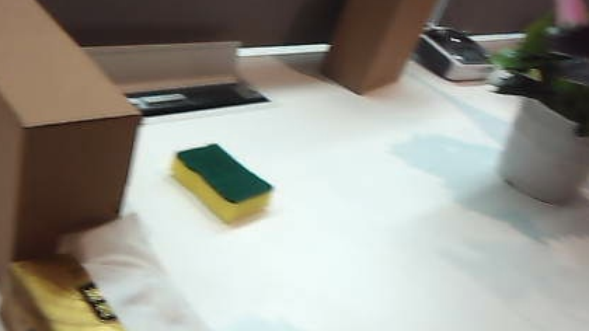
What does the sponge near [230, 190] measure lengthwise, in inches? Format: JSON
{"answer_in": 4.4}
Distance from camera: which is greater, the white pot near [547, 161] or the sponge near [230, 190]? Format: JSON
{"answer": "white pot"}
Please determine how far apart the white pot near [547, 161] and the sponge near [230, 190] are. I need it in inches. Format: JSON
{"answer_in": 20.0}
